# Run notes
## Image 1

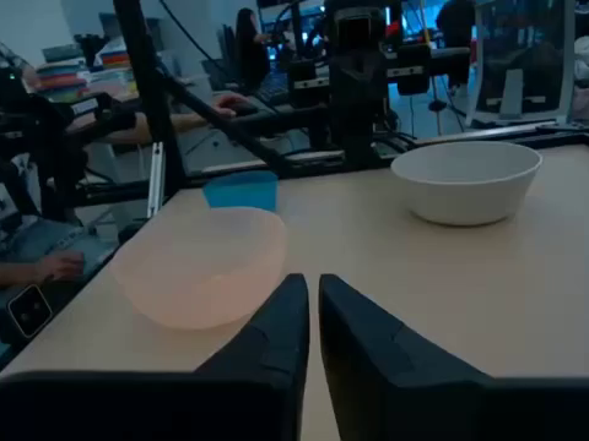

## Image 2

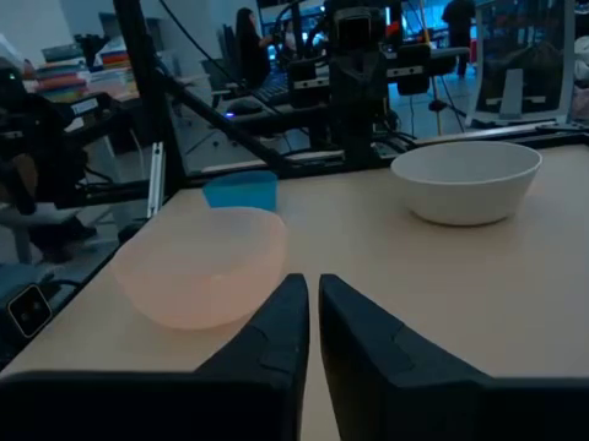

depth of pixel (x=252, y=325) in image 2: 7.4 centimetres
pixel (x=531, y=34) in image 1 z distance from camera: 213.8 centimetres
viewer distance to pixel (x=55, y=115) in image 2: 72.4 centimetres
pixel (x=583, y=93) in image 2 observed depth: 196.7 centimetres
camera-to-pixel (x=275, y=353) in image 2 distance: 6.3 centimetres
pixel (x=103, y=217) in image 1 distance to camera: 78.6 centimetres
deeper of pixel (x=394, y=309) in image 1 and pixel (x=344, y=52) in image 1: Pixel (x=344, y=52) in image 1
